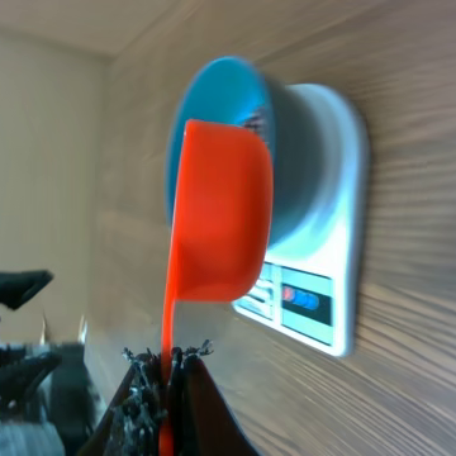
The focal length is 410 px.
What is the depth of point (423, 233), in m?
0.27
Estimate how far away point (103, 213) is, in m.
1.02
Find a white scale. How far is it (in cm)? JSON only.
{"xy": [300, 298], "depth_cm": 34.6}
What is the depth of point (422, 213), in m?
0.27
